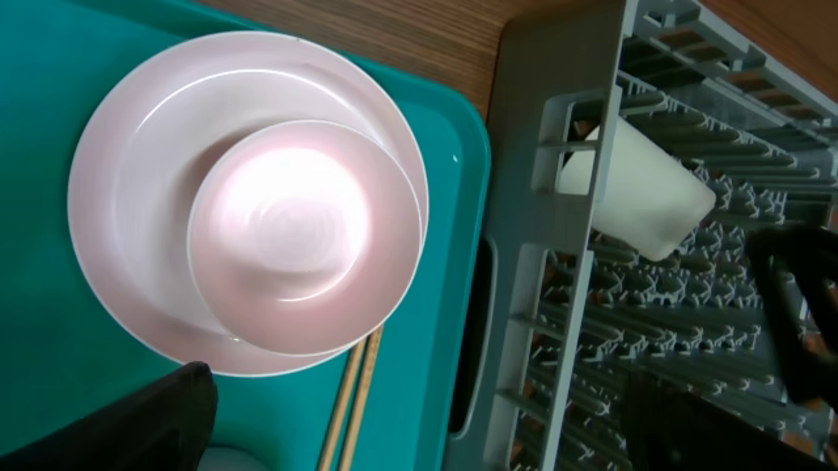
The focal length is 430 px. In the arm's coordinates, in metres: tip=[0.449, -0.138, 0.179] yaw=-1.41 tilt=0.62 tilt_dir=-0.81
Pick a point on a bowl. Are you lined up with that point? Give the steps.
Bowl: pixel (304, 236)
Where the gripper would land, going straight down: (265, 262)
Error right in the picture ≈ 0.022 m
Error up in the picture ≈ 0.014 m
Picture right, in the arm's axes = (cos(yaw), sin(yaw)) = (cos(-1.41), sin(-1.41)) = (0.160, -0.987)
Picture up, in the arm's axes = (-sin(yaw), cos(yaw)) = (0.987, 0.160)
Move = error right * picture right + error up * picture up = 0.022 * (0.160, -0.987) + 0.014 * (0.987, 0.160) = (0.017, -0.019) m
New position = tip + move = (0.449, -0.138) + (0.017, -0.019) = (0.466, -0.157) m
Length of the move = sqrt(0.017^2 + (-0.019)^2) = 0.025 m
Lined up (within 0.02 m)? 0.025 >= 0.02, so no
